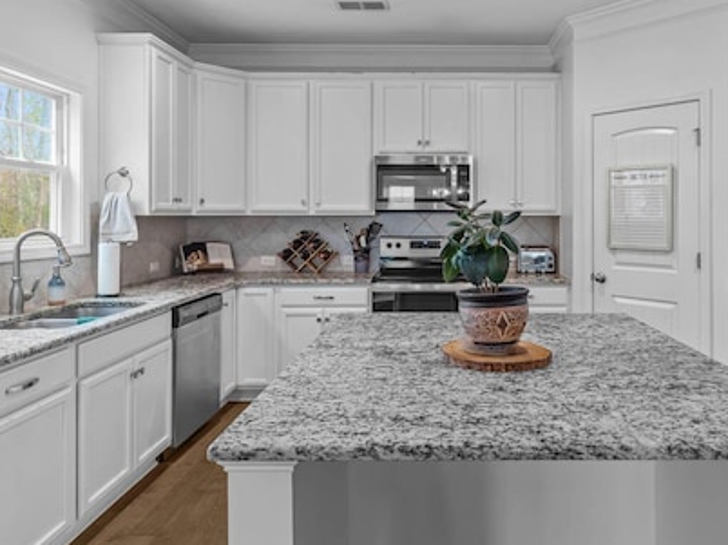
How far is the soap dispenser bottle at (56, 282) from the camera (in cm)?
298.2
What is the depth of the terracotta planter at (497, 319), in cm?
156.3
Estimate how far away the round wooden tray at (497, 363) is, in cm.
157.1
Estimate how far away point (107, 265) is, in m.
3.320
